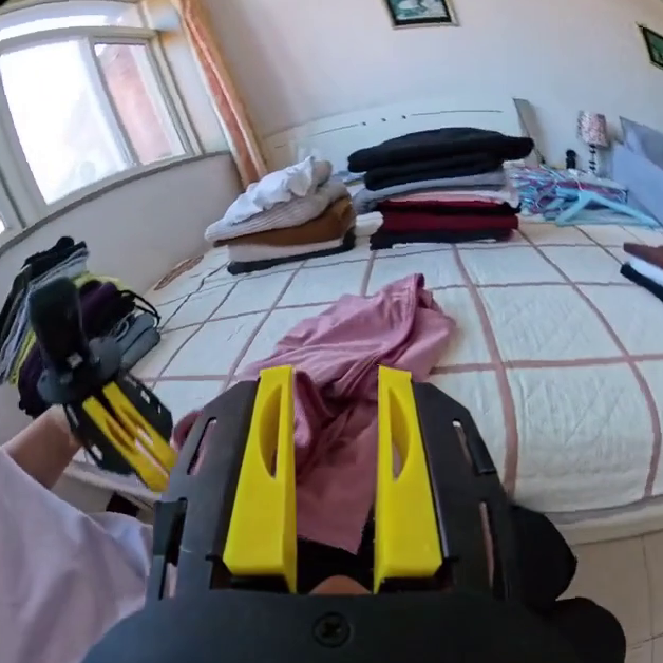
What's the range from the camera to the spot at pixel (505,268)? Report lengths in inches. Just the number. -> 21
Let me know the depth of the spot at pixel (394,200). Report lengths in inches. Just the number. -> 27
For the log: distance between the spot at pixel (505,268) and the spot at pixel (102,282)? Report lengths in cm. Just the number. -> 95
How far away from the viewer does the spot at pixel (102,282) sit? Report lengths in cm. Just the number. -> 67
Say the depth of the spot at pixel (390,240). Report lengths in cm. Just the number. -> 76
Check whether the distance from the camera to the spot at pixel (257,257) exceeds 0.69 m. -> yes
